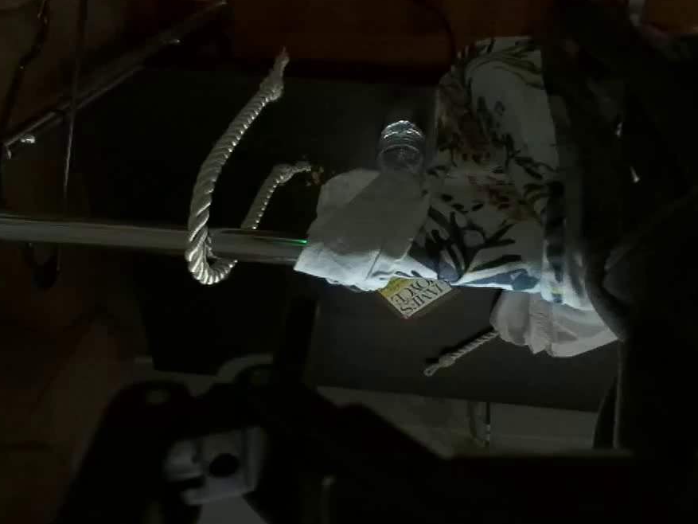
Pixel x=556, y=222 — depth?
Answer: 37.7 cm
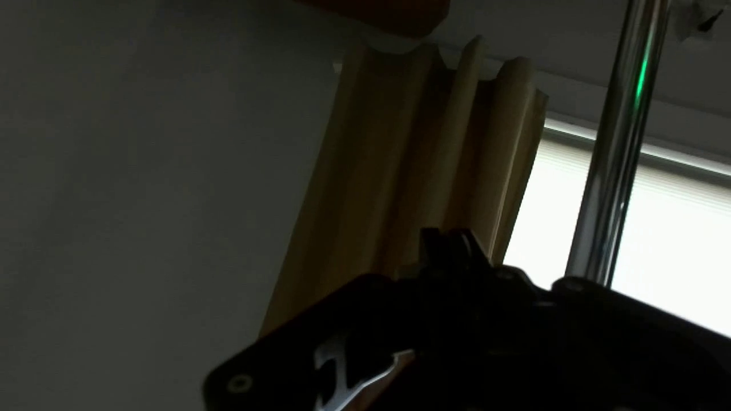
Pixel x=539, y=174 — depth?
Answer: 122.1 cm
